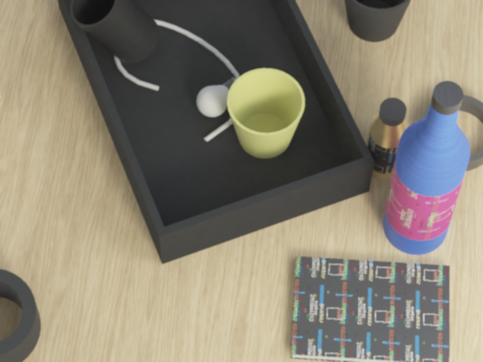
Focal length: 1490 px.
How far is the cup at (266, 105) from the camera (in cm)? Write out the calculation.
Actual size ≈ 10.3 cm
Opposite edges: (254, 70), (283, 151)
Size in the image = sqrt((283 - 254)^2 + (151 - 70)^2) = 86 px
Depth = focal length * actual size / size in the image = 1490 * 10.3 / 86 = 178.5 cm
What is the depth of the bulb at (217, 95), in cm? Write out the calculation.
Actual size ≈ 3.1 cm
Opposite edges: (202, 90), (227, 99)
Size in the image = sqrt((227 - 202)^2 + (99 - 90)^2) = 27 px
Depth = focal length * actual size / size in the image = 1490 * 3.1 / 27 = 171.1 cm
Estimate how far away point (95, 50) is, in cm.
184.8
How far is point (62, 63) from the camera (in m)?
1.842
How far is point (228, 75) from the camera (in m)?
1.832
